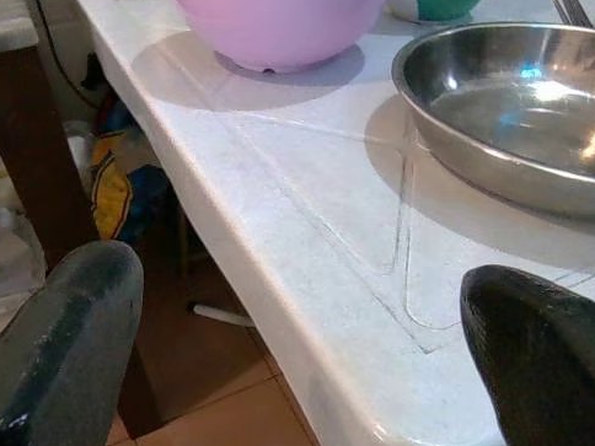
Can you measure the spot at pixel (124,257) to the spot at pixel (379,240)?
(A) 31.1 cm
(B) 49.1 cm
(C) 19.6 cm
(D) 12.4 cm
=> D
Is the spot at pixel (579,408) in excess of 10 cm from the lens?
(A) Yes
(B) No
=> B
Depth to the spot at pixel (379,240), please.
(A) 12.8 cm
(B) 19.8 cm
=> B
